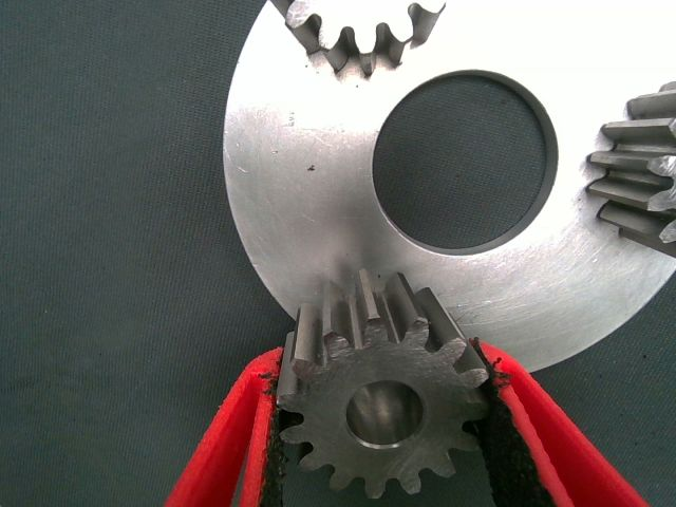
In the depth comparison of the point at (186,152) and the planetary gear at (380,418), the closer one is the planetary gear at (380,418).
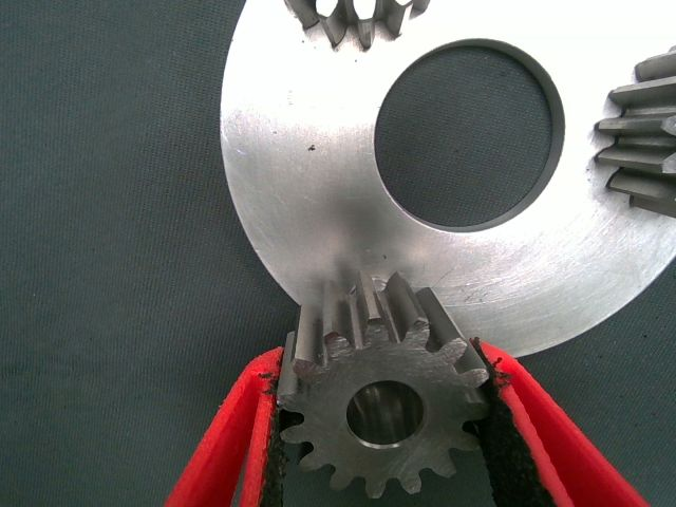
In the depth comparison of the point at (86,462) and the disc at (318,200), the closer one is the disc at (318,200).
